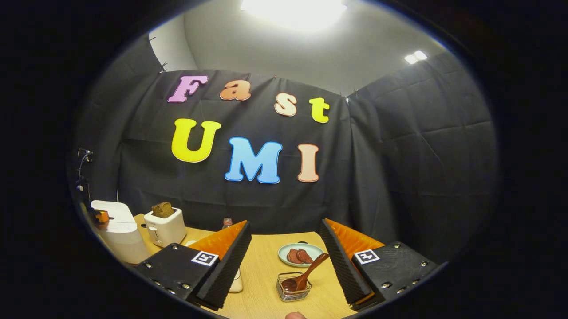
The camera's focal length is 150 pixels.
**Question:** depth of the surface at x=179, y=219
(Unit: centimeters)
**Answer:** 46.2 centimeters.

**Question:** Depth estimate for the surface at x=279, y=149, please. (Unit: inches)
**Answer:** Around 37.8 inches.

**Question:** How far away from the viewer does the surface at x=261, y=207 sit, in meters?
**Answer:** It's about 0.861 meters away.

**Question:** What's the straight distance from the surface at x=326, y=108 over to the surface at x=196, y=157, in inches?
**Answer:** That's roughly 44.6 inches.

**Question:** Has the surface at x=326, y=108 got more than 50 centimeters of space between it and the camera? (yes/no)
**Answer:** yes

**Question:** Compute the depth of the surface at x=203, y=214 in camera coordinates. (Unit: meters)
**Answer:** It's about 0.731 meters away.

